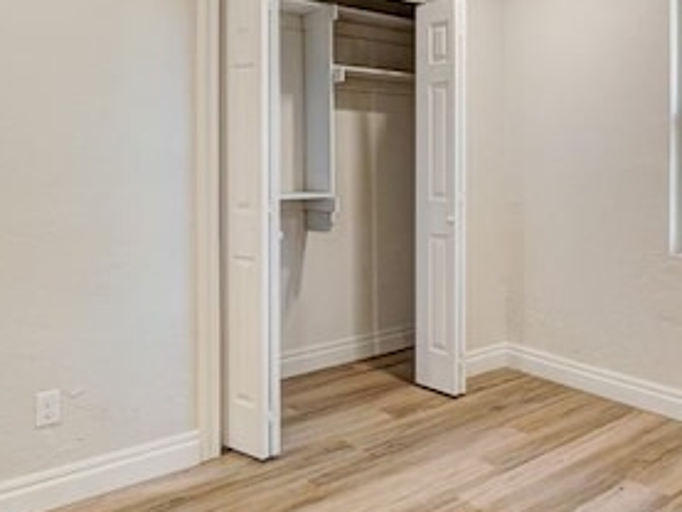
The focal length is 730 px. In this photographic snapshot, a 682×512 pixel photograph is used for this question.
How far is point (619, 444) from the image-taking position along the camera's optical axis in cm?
313

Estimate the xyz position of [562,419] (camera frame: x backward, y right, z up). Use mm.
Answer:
(-3453, 1071, -785)

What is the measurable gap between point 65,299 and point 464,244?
1825 millimetres

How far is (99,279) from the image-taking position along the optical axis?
305 cm

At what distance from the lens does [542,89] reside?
387 cm

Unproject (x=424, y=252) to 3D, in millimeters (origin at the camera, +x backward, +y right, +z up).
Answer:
(-3955, 468, 25)

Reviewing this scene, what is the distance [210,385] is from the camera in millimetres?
3300

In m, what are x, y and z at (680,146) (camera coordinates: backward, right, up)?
(-3.22, 1.63, 0.52)

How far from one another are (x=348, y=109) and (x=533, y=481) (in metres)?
2.54

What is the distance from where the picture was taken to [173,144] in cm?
313

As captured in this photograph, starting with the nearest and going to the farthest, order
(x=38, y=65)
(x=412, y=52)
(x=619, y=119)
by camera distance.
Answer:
1. (x=38, y=65)
2. (x=619, y=119)
3. (x=412, y=52)

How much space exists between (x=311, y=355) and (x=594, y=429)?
1.81 metres

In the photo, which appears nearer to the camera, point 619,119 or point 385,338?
point 619,119

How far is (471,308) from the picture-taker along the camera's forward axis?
13.7ft

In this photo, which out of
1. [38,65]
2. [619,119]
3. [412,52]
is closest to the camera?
[38,65]

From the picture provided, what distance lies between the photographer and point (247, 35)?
3.06 metres

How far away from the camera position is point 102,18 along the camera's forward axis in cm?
293

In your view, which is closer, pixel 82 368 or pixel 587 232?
pixel 82 368

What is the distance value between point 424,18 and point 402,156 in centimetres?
121

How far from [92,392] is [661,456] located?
2274 mm

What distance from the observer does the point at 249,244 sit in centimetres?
318

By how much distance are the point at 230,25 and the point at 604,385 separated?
8.26 ft
